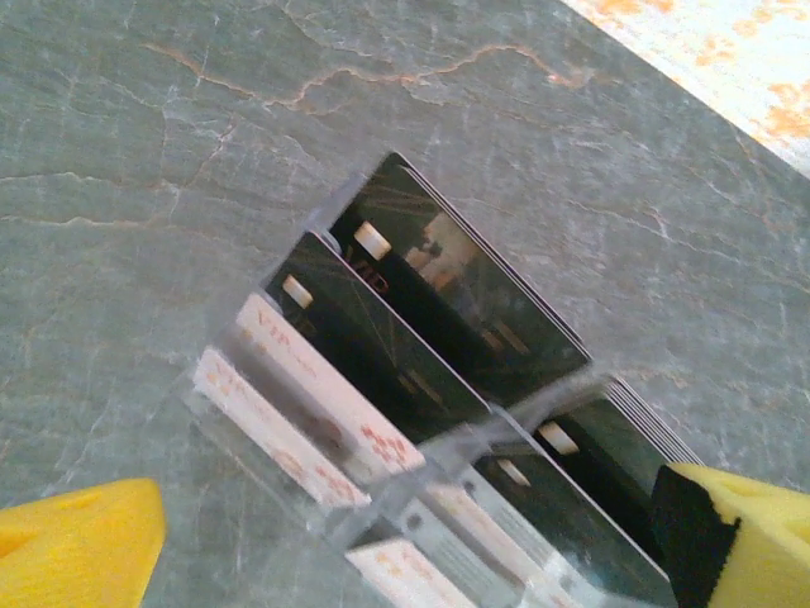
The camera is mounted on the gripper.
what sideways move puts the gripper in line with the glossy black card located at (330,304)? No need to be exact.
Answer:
It's 26 millimetres left.
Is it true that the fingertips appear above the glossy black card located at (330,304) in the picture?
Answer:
No.
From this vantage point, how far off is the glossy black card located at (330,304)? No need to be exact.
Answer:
174 millimetres from the camera.
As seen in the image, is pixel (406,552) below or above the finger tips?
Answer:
In the image, pixel (406,552) is below the finger tips.
